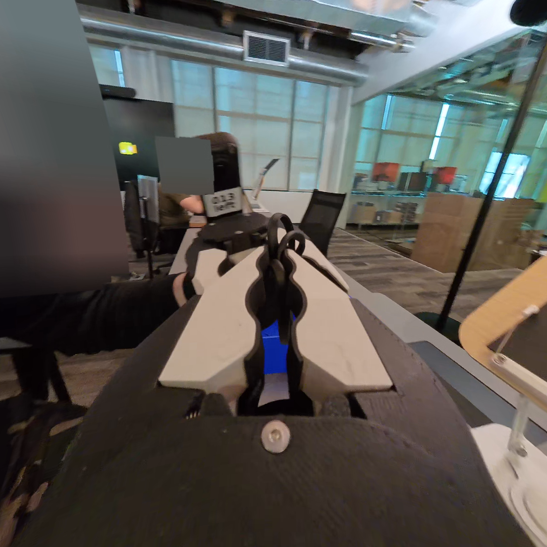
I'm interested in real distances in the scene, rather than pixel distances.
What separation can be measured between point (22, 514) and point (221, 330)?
1.445 feet

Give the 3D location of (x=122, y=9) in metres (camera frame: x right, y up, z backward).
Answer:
(-2.131, 3.718, -3.362)

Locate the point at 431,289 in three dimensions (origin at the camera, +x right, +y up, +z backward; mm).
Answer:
(1700, -183, -2535)

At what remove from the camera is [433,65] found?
295.4 cm

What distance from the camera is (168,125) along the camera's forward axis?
3077 millimetres

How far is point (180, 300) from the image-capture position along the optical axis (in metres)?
0.330

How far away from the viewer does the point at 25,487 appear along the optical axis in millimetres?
293

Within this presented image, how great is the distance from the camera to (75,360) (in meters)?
1.433

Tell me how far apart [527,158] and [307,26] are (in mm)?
4092

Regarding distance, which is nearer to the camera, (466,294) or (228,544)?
(228,544)

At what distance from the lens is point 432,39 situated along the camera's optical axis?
2.923 m

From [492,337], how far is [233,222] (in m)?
0.377

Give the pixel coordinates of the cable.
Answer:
(274, 235)

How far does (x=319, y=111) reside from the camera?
4798mm

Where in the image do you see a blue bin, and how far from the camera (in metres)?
(272, 344), 0.436 metres

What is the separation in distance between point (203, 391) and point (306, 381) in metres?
0.030

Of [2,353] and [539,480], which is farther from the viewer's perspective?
[2,353]

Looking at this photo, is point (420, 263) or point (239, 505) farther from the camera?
point (420, 263)

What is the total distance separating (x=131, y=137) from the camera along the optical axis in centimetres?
303.2
